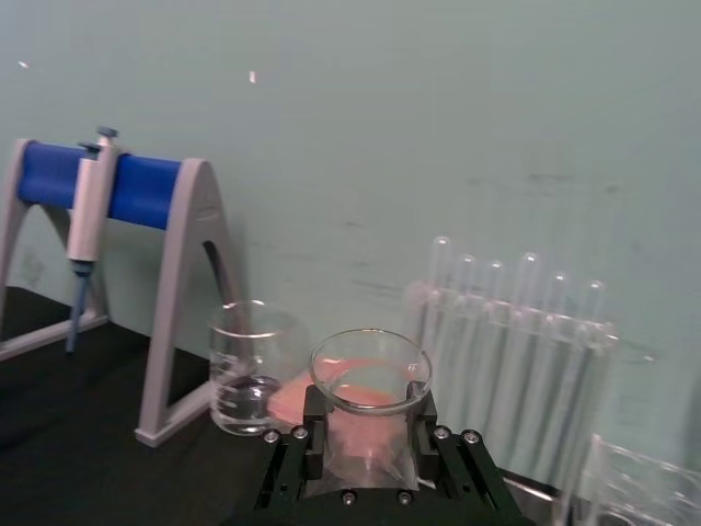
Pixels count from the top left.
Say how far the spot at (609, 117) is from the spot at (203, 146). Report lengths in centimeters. About 42 cm, straight-line.
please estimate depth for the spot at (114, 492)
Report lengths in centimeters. Estimated at 36 cm.
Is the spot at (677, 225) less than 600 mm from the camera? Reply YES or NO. YES
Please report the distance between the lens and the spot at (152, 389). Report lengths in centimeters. I'd say 41 cm.
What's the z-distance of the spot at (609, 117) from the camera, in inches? It's roughly 13 in from the lens.
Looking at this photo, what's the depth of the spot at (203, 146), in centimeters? 51 cm from the camera.
